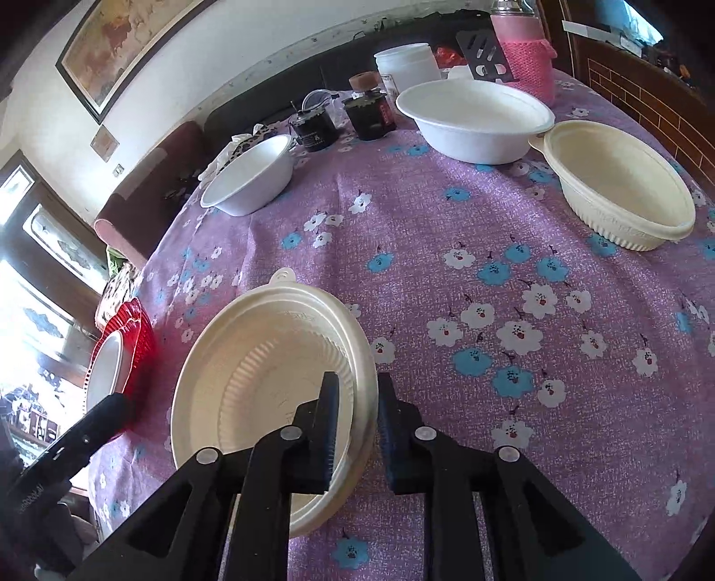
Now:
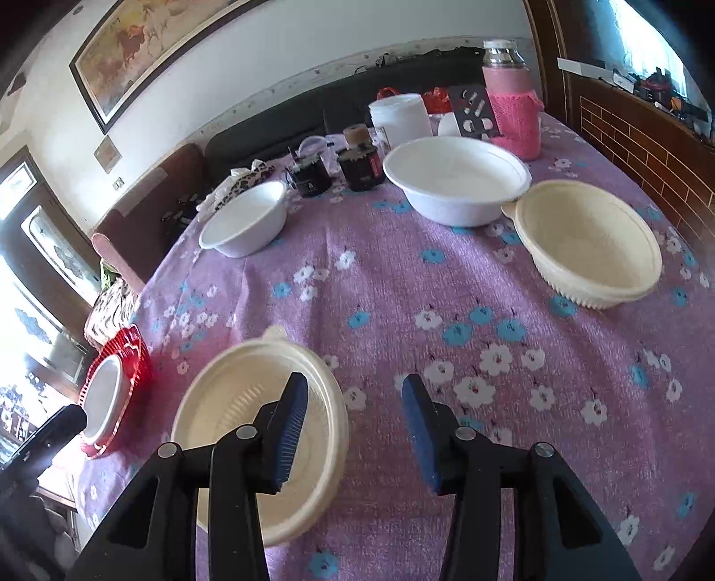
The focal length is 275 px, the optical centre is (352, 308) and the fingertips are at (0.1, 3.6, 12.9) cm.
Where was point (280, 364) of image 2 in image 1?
[290, 313]
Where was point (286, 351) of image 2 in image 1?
[297, 294]
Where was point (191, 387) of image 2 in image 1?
[192, 350]
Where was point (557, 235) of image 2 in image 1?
[586, 176]
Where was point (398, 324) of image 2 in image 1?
[426, 264]
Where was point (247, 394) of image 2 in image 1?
[254, 353]
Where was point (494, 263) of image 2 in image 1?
[526, 198]
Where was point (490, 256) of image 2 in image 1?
[521, 192]
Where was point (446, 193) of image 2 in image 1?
[467, 125]
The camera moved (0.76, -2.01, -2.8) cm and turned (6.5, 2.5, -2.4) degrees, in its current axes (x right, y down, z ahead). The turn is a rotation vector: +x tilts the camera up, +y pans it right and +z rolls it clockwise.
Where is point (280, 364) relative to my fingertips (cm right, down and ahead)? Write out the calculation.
Match in image 1: (290, 313)
Lens distortion: too large to triangulate
Estimated depth ≈ 17.7 cm
Right of the camera ≈ -4.9 cm
Down from the camera ≈ 3.8 cm
Offset = (right, down, depth) − fingertips = (-4.9, 3.8, 17.7) − (0.1, 3.6, 12.9) = (-5.0, 0.2, 4.8) cm
If I closed now, would that point be between the fingertips? no
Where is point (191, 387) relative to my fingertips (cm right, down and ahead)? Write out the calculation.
Match in image 1: (192, 350)
Lens distortion: too large to triangulate
Estimated depth ≈ 18.2 cm
Right of the camera ≈ -12.6 cm
Down from the camera ≈ 6.2 cm
Offset = (right, down, depth) − fingertips = (-12.6, 6.2, 18.2) − (0.1, 3.6, 12.9) = (-12.7, 2.6, 5.3) cm
If I closed now, would that point be between the fingertips? no
